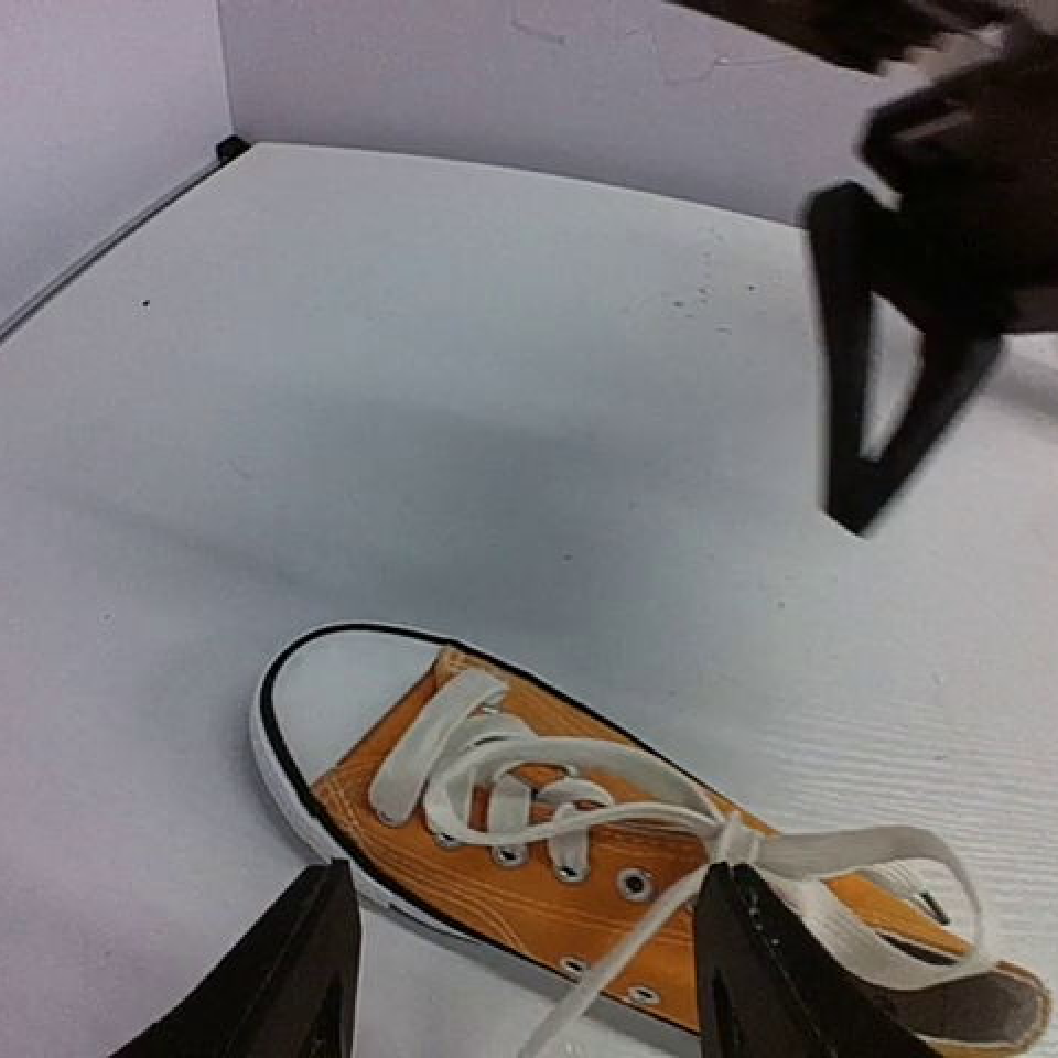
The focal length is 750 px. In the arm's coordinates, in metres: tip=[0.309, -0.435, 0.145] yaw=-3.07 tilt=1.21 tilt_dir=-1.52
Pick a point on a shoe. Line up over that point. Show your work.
Shoe: at (494, 814)
Going straight down, the gripper lands at: (516, 1004)
Gap right in the image ~ -0.008 m
Gap up in the image ~ 0.044 m
Image right, in the arm's axes = (cos(yaw), sin(yaw)) = (cos(-3.07), sin(-3.07)) = (-0.997, -0.072)
Image up, in the arm's axes = (-sin(yaw), cos(yaw)) = (0.072, -0.997)
Move = gap right * image right + gap up * image up = -0.008 * (-0.997, -0.072) + 0.044 * (0.072, -0.997) = (0.011, -0.043) m
Target = tip + move = (0.309, -0.435) + (0.011, -0.043) = (0.320, -0.478) m
Length of the move = sqrt(0.011**2 + (-0.043)**2) = 0.044 m
Already lined up (within 0.02 m)? 0.044 >= 0.02, so no
